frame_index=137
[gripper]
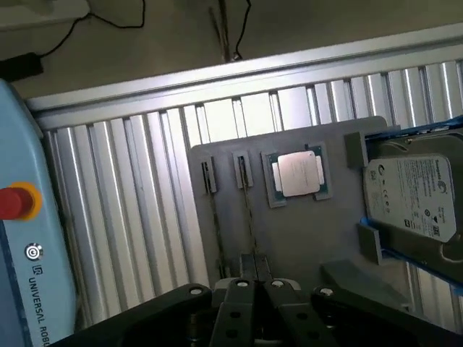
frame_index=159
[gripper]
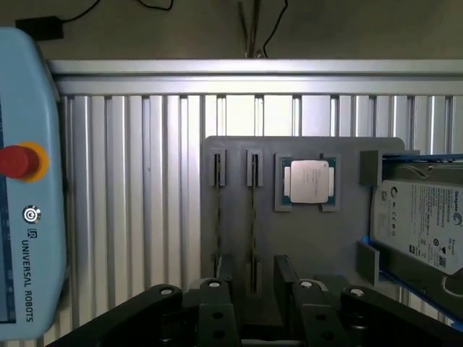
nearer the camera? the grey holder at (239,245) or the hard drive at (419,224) hard drive
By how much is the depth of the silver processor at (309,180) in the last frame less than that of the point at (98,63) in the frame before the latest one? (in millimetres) 884
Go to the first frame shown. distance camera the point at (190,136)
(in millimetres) 305
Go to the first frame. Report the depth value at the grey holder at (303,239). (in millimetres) 296
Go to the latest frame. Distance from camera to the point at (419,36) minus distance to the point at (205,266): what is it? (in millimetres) 806
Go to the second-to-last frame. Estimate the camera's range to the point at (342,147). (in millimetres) 293
